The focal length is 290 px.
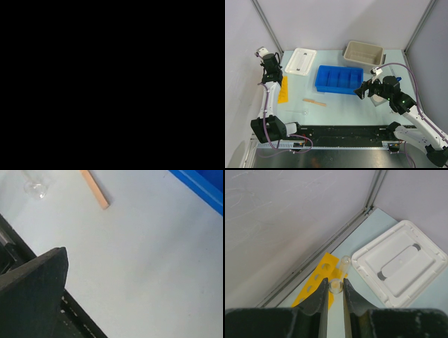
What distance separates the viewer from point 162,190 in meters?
0.435

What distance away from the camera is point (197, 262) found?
1.276ft

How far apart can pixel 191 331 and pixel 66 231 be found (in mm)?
256

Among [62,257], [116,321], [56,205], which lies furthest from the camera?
[56,205]

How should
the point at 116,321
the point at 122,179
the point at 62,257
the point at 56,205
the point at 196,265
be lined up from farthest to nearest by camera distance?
the point at 56,205 > the point at 122,179 > the point at 116,321 > the point at 196,265 > the point at 62,257

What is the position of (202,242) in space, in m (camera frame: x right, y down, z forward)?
(0.125, -0.016, 0.391)

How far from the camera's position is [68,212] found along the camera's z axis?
1.663 feet

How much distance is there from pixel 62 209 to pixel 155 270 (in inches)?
7.94

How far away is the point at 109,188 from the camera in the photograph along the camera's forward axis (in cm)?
47.9

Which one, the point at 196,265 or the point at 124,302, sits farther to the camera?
the point at 124,302

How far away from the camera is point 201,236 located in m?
0.393

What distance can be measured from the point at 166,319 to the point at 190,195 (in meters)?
0.178

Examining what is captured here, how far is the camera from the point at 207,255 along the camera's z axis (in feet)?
1.264

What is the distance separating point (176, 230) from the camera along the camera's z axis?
16.23 inches

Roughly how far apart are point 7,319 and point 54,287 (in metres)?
0.041

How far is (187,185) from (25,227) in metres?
0.300

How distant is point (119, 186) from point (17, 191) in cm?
21.5

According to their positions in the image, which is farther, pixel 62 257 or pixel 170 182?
pixel 170 182

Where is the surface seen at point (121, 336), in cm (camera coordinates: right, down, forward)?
(1.6, 11.3, 41.9)

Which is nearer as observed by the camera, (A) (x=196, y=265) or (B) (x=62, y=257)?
(B) (x=62, y=257)

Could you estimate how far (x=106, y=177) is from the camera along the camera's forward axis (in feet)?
1.596

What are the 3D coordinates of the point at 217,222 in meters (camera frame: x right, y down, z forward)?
(0.147, -0.044, 0.386)

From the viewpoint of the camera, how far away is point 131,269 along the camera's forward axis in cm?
43.2
